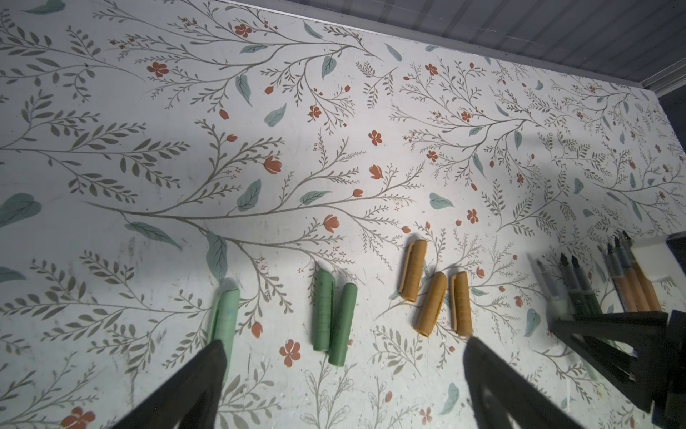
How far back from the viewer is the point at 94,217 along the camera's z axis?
0.172 m

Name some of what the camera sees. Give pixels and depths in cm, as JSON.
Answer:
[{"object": "pale green cap", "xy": [224, 319], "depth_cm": 17.1}]

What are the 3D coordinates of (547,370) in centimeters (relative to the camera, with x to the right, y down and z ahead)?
(21.7, 15.4, 25.4)

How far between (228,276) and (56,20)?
24.5 centimetres

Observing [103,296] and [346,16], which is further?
[346,16]

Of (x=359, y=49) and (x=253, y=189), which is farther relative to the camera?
(x=359, y=49)

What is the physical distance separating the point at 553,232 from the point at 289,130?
35.1cm

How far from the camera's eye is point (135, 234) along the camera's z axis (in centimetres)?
17.7

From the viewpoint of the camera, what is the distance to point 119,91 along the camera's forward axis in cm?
19.9

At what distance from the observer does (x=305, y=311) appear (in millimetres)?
198

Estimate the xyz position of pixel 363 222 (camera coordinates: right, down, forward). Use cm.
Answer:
(2.0, 0.7, 23.5)

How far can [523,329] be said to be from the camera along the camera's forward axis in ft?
0.849

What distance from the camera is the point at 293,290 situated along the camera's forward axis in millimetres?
200

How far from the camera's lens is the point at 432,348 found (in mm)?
223

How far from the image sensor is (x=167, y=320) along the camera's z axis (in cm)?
16.9

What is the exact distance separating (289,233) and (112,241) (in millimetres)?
124

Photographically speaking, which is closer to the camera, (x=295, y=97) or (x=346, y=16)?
(x=295, y=97)

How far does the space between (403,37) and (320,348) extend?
36.7 cm
